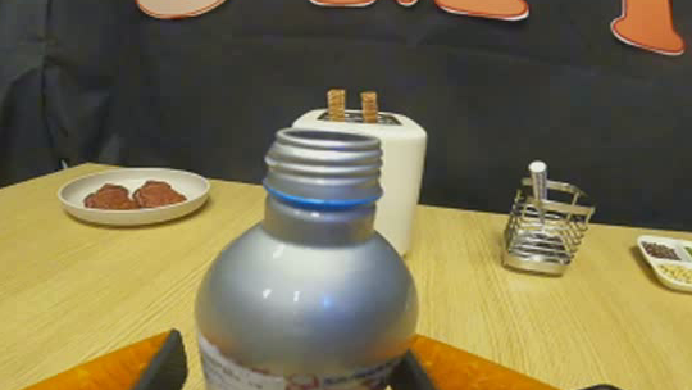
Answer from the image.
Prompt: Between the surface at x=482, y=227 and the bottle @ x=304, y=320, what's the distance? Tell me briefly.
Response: Estimated: 19.3 in.

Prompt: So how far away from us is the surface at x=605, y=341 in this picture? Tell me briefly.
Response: Looks like 11.6 in.

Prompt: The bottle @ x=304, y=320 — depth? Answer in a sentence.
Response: I'd estimate 4.0 in.

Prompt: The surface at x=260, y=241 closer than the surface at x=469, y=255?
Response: Yes.

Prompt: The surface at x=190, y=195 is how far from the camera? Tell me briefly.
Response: Depth: 23.5 in.

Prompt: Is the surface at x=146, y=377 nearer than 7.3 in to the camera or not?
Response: Yes.

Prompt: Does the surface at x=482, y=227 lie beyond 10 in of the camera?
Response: Yes.

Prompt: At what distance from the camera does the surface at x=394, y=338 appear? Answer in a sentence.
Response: The depth is 4.4 in.

